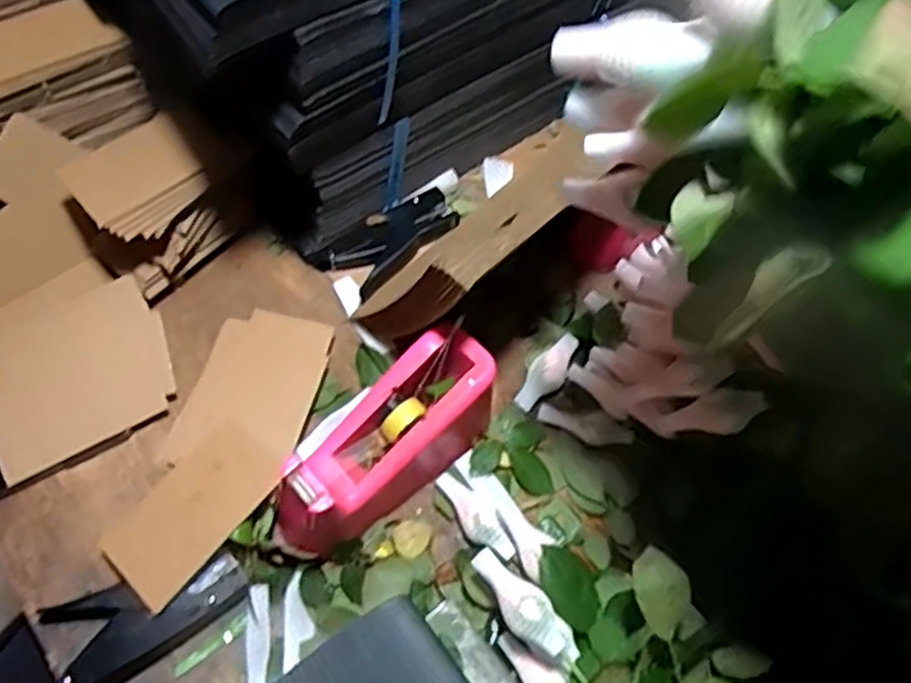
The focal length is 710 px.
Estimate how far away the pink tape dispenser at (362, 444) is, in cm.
56.3
